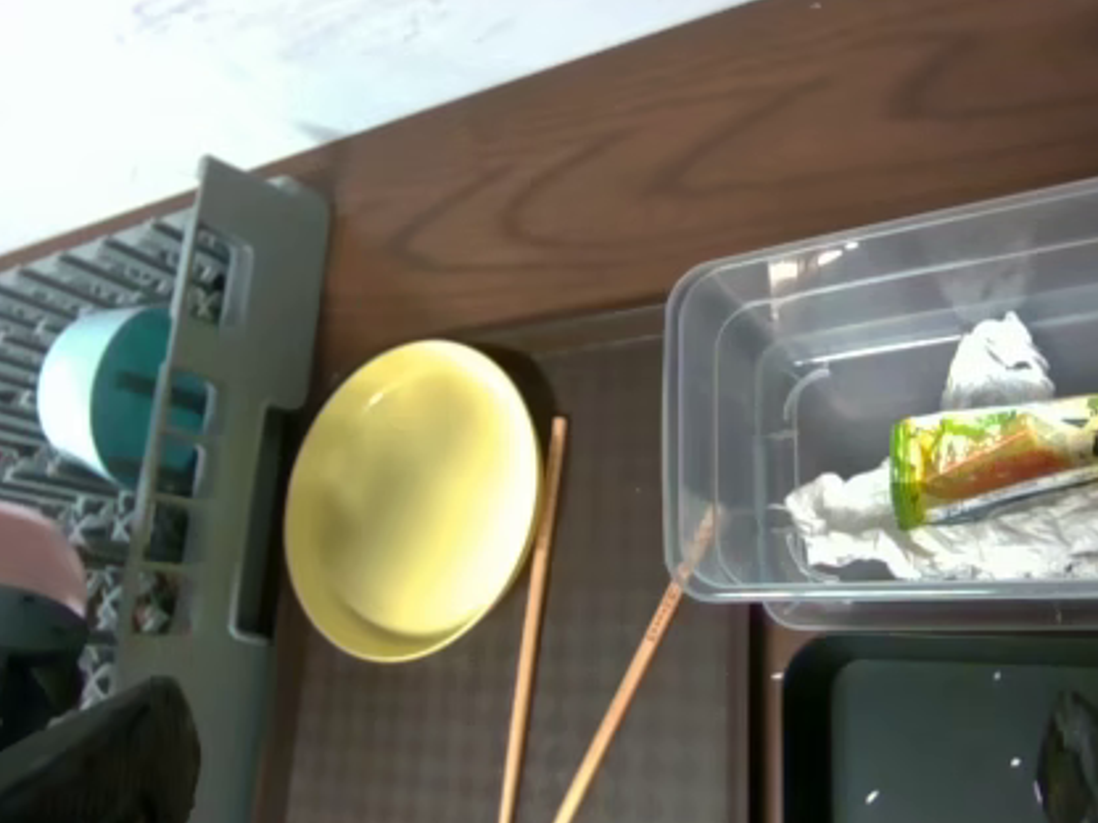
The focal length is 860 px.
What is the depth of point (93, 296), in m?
0.687
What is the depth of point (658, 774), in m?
0.396
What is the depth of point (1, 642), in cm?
29.5
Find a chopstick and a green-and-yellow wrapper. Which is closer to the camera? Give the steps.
Chopstick: at (558, 423), depth ≈ 46.8 cm
Green-and-yellow wrapper: at (975, 457), depth ≈ 33.2 cm
Depths: 33.2 < 46.8
Answer: green-and-yellow wrapper
